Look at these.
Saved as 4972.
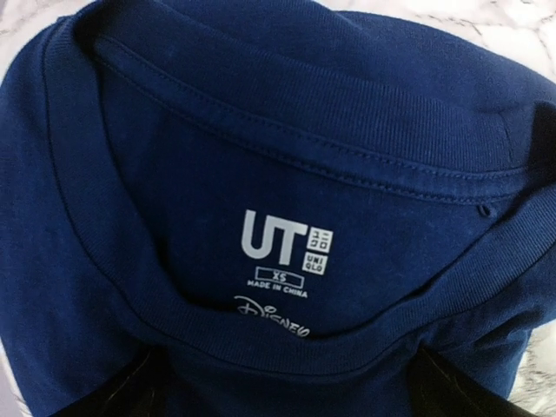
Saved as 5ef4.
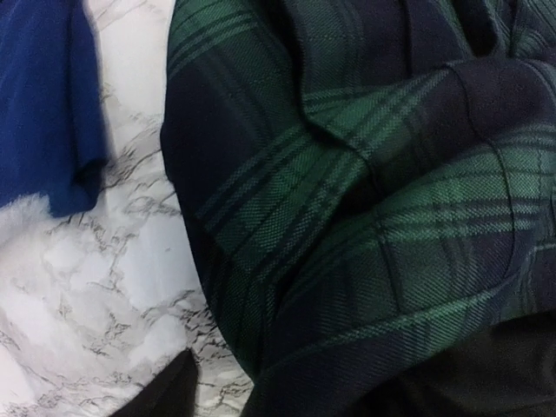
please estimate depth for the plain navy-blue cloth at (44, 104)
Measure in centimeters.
9 cm
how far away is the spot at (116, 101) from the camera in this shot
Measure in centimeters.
13 cm
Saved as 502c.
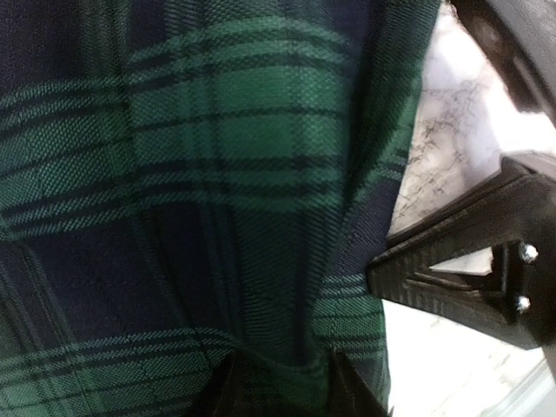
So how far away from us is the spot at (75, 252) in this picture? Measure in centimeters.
8 cm
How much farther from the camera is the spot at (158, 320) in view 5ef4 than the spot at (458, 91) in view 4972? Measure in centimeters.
6 cm
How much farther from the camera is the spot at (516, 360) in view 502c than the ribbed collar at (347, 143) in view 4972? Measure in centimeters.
11 cm
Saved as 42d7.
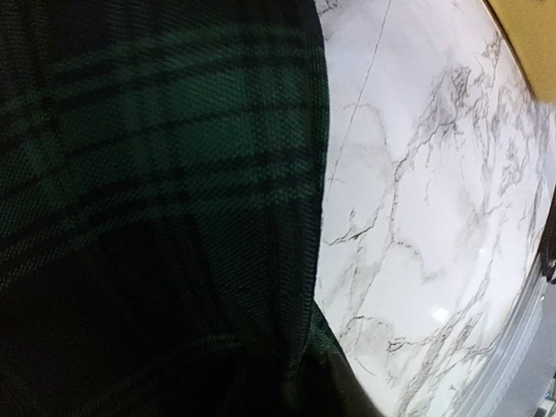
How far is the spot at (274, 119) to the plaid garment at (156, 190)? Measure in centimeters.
5 cm
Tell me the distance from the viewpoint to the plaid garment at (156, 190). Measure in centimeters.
9 cm
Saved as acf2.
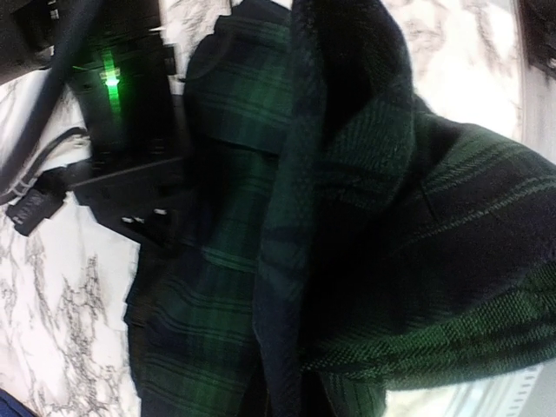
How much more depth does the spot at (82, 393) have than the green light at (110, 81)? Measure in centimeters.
14 cm
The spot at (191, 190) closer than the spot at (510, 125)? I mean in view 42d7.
Yes
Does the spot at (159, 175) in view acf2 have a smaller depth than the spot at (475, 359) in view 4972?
No
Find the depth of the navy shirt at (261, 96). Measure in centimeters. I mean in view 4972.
7 cm
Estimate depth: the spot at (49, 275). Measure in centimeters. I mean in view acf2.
25 cm
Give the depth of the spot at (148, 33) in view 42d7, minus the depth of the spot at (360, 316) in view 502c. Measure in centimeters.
-3 cm
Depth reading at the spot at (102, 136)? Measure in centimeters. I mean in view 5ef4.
11 cm
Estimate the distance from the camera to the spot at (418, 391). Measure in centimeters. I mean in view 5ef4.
6 cm
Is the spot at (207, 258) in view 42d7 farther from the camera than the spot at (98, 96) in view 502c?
Yes
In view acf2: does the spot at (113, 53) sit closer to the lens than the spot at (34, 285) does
Yes
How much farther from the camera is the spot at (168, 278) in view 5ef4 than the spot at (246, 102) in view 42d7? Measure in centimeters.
4 cm
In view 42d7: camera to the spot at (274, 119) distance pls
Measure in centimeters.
10 cm
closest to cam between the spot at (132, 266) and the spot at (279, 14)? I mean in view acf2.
The spot at (279, 14)
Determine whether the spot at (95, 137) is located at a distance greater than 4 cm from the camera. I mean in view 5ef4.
Yes
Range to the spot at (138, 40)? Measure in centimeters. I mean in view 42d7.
8 cm
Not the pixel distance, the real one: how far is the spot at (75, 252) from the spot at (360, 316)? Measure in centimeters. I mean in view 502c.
11 cm
